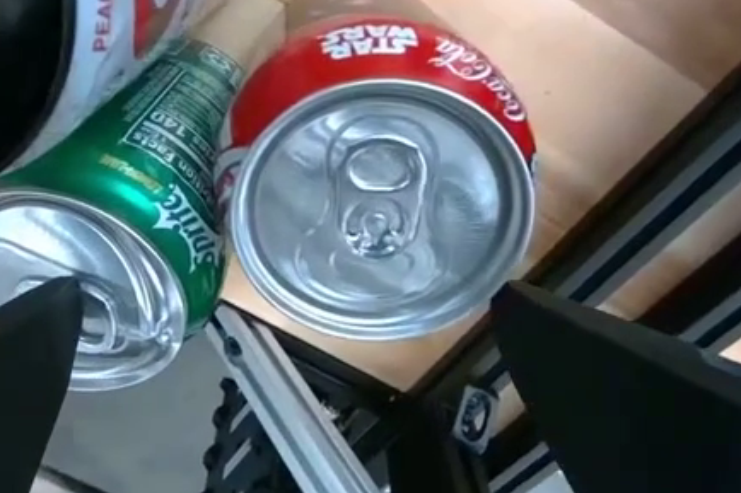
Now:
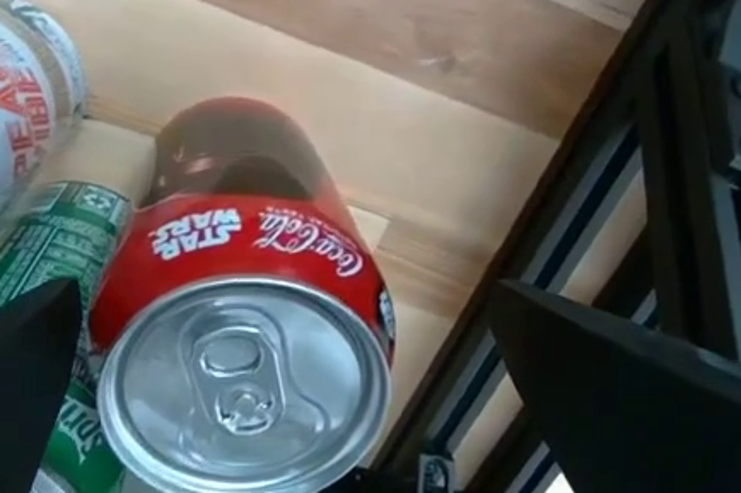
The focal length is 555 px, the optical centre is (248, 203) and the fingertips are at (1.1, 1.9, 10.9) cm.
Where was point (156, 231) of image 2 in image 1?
[325, 34]
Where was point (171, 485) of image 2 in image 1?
[275, 297]
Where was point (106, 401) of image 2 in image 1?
[237, 191]
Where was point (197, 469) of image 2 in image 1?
[300, 288]
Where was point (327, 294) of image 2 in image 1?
[493, 126]
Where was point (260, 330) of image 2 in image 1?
[417, 146]
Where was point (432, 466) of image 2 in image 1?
[475, 399]
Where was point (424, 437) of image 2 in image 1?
[472, 371]
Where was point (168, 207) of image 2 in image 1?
[336, 20]
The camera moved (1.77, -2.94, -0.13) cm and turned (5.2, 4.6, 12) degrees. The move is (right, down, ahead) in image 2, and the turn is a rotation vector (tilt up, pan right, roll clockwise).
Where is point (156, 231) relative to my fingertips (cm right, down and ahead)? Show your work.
In image 1: (325, 34)
Lens distortion: small
With the camera's turn undone = (325, 34) rotated by (-5.2, -4.6, -12) degrees = (249, 81)
Parallax in y = 81 - 231 = -150 px
Pixels from centre = 81 - 203 = -122 px
Depth = (focal length * move down - pixels from centre * move ahead) / parallax = (555 * (-2.94) - (-122) * (-0.13)) / (-150) = (-1631.7 - 15.86) / (-150) = -1647.56 / (-150) = 11.0 cm
Right of the camera = (x - centre x) * depth / focal length = (156 - 248) * 11.0 / 555 = -1.8 cm
Down from the camera = (y - centre y) * depth / focal length = (231 - 203) * 11.0 / 555 = 0.6 cm
From the fingertips = (right, down, depth) - fingertips = (-1.8, 0.6, 11.0) - (1.1, 1.9, 10.9) = (-2.9, -1.3, 0.1) cm
Between the fingers? maybe
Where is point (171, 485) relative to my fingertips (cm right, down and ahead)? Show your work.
In image 1: (275, 297)
Lens distortion: small
With the camera's turn undone = (275, 297) rotated by (-5.2, -4.6, -12) degrees = (255, 346)
Parallax in y = 346 - 485 = -139 px
Pixels from centre = 346 - 203 = 143 px
Depth = (focal length * move down - pixels from centre * move ahead) / parallax = (555 * (-2.94) - 143 * (-0.13)) / (-139) = (-1631.7 - (-18.59)) / (-139) = -1613.11 / (-139) = 11.6 cm
Right of the camera = (x - centre x) * depth / focal length = (171 - 248) * 11.6 / 555 = -1.6 cm
Down from the camera = (y - centre y) * depth / focal length = (485 - 203) * 11.6 / 555 = 5.9 cm
From the fingertips = (right, down, depth) - fingertips = (-1.6, 5.9, 11.6) - (1.1, 1.9, 10.9) = (-2.7, 4.0, 0.7) cm
Between the fingers? no
